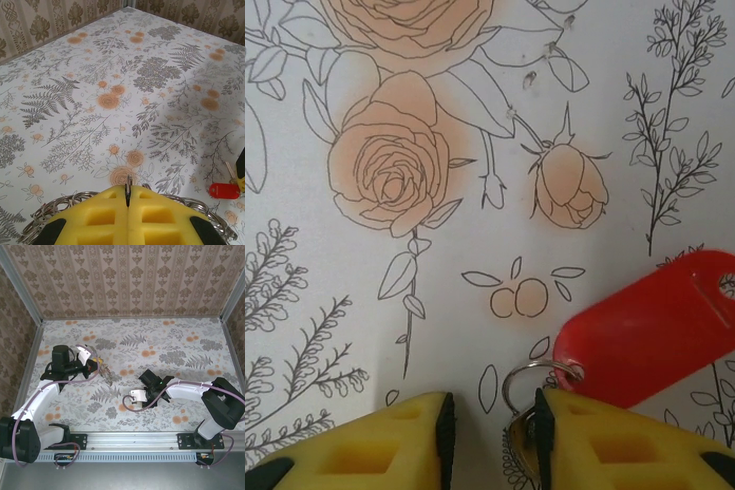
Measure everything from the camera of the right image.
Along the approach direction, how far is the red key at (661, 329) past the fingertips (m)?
Measured along the approach axis, the fingertips are short of the red key at (661, 329) by 0.007 m.
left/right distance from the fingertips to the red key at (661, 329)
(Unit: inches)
The side-to-side move that centers the gripper on the red key at (661, 329) is 1.5 in to the right.
